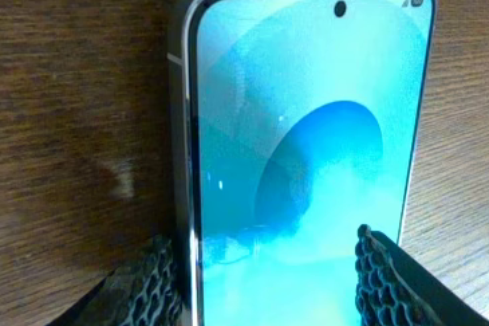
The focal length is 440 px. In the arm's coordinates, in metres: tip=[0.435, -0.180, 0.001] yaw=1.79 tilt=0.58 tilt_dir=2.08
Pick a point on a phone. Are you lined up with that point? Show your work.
Phone: pixel (299, 54)
Going straight down, the gripper lands at: (263, 249)
Offset right in the image ≈ 0.009 m
Offset up in the image ≈ 0.043 m
Image right, in the arm's axes = (cos(yaw), sin(yaw)) = (cos(1.79), sin(1.79)) = (-0.217, 0.976)
Image up, in the arm's axes = (-sin(yaw), cos(yaw)) = (-0.976, -0.217)
Move = offset right × image right + offset up × image up = 0.009 × (-0.217, 0.976) + 0.043 × (-0.976, -0.217) = (-0.044, -0.001) m
Target = tip + move = (0.435, -0.180) + (-0.044, -0.001) = (0.391, -0.181) m
Distance to move = √((-0.044)² + (-0.001)²) = 0.044 m
Lined up (within 0.02 m)? 0.044 ≥ 0.02, so no
